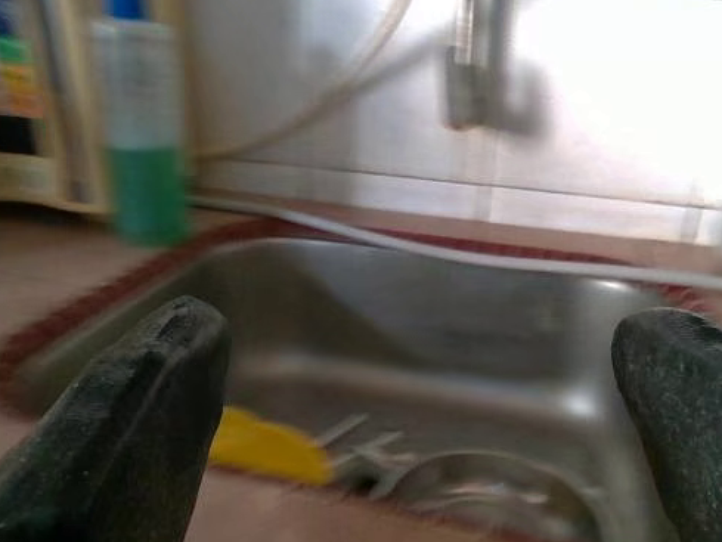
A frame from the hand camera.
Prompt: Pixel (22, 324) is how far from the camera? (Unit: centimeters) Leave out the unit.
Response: 37.0

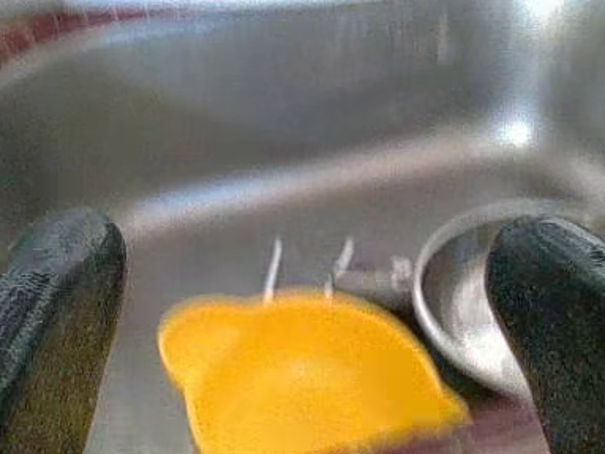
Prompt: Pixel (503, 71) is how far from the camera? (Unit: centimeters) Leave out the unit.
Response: 47.2

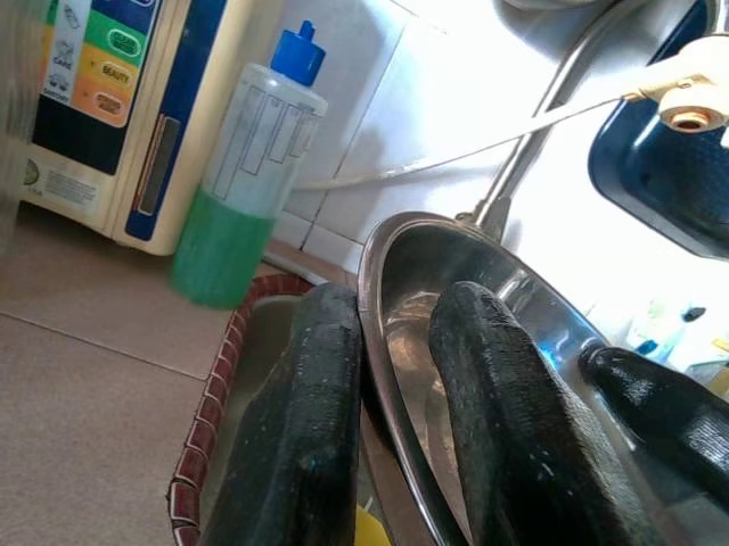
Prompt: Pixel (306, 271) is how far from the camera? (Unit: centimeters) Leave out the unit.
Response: 46.3

